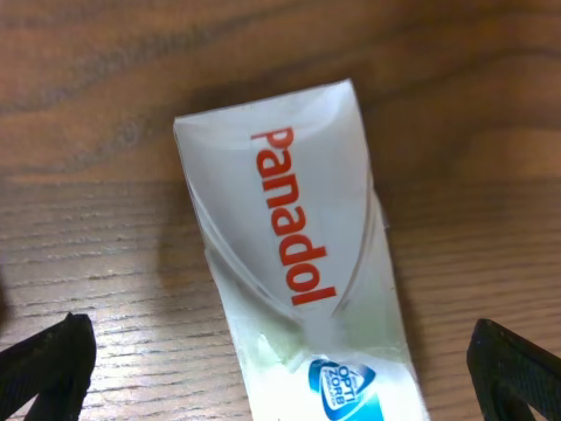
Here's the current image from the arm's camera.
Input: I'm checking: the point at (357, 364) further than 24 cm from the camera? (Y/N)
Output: N
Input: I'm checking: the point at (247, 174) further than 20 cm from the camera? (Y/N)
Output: N
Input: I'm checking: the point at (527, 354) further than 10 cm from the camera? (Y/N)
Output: N
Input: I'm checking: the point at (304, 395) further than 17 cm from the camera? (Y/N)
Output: N
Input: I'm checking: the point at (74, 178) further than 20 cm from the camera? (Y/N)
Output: N
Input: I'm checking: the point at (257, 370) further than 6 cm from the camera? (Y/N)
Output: Y
